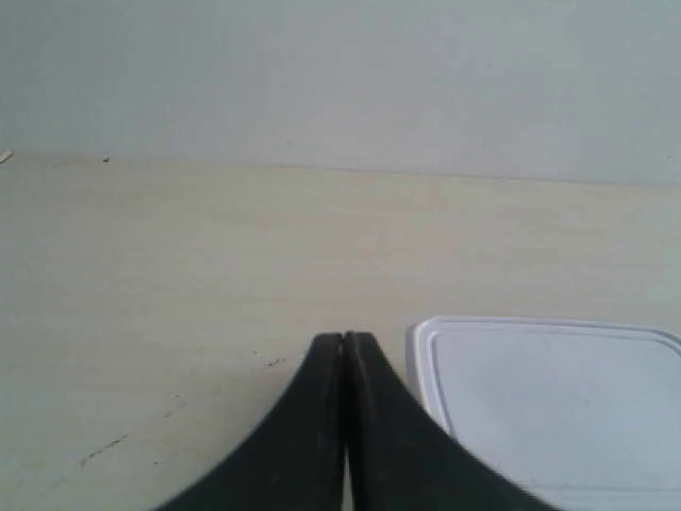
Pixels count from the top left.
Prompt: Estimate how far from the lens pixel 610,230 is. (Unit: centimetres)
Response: 59.7

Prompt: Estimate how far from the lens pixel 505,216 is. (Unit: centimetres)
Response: 60.9

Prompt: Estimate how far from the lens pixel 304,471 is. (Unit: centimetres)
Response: 6.6

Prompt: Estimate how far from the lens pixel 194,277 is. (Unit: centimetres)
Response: 46.8

